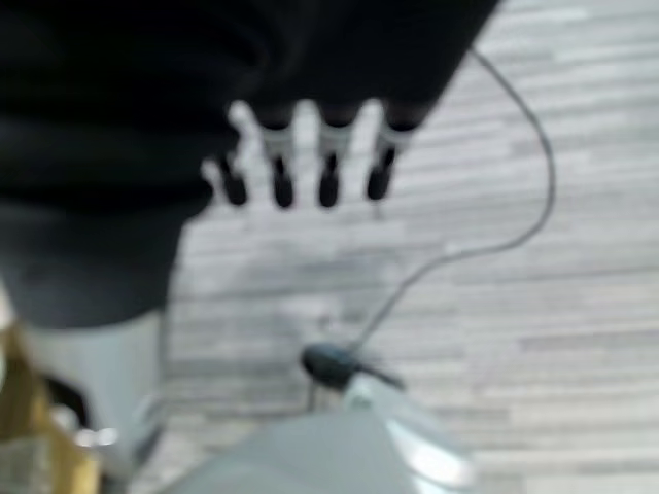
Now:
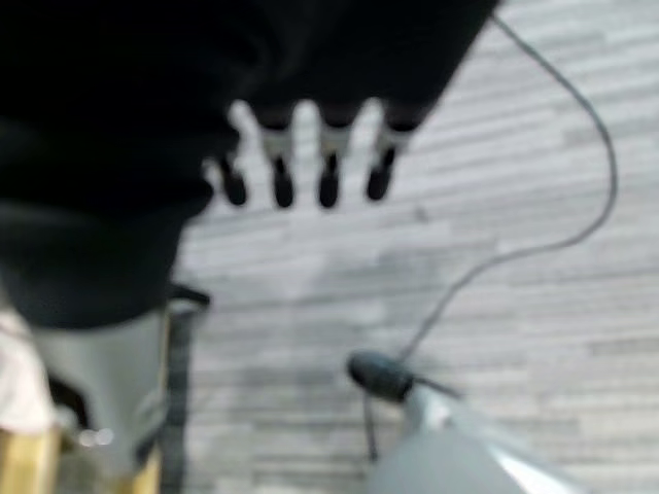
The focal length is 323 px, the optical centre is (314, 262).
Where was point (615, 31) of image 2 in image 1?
[565, 50]
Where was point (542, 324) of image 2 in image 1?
[480, 321]
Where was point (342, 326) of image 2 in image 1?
[298, 319]
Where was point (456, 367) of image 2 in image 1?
[402, 360]
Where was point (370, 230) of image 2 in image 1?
[329, 226]
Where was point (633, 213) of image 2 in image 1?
[567, 221]
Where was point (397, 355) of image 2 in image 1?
[348, 347]
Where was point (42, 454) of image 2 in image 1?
out of view
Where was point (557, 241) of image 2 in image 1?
[498, 244]
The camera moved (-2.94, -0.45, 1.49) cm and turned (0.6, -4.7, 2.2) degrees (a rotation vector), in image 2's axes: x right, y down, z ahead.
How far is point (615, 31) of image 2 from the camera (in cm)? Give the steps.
In image 1: (565, 50)
Lens distortion: too large to triangulate
Estimated depth ≈ 63.5 cm
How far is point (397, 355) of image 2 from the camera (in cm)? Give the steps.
In image 1: (348, 347)
Lens distortion: small
Corrected for the turn = (348, 347) rotated by (-0.6, 4.7, -2.2) degrees = (379, 350)
Disparity in x = 379 - 397 = -18 px
Pixels from centre = 379 - 314 = 65 px
Depth = (focal length × move right - pixels from centre × move ahead) / disparity = (323 × (-2.94) - 65 × 1.49) / (-18) = (-949.62 - 96.85) / (-18) = -1046.47 / (-18) = 58.1 cm
